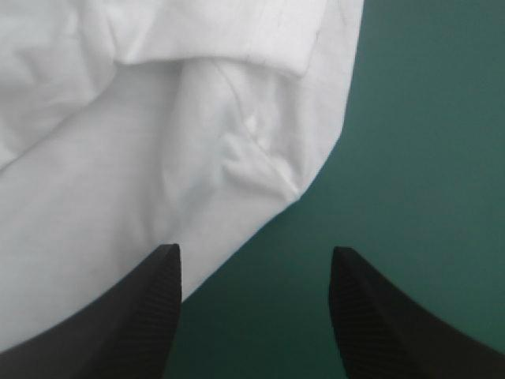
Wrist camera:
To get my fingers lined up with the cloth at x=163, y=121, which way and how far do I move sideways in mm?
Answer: left: 36
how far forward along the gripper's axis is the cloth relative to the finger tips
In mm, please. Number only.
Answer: 47
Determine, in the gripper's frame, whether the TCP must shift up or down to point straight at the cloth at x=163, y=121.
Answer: up
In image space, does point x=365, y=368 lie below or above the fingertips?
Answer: below
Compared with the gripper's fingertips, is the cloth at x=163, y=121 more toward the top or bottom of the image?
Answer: top
